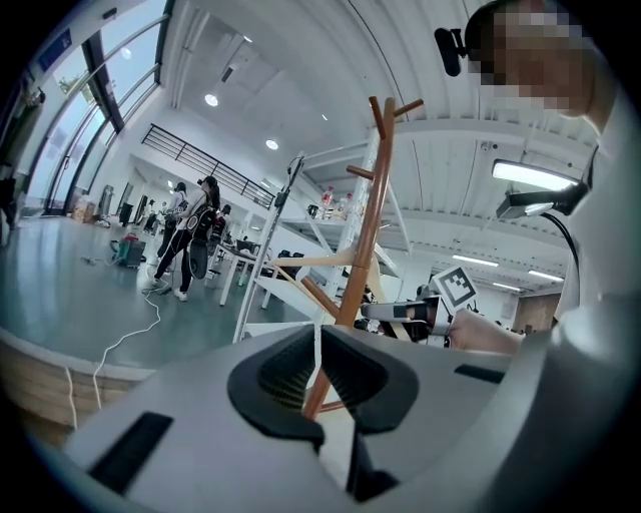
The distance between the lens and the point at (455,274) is 7.6 inches.
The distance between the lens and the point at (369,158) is 25.2 inches.
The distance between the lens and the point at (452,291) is 7.2 inches.
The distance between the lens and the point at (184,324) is 43.1 inches.
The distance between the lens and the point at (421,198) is 96.4 inches.
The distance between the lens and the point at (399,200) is 111.1 inches.
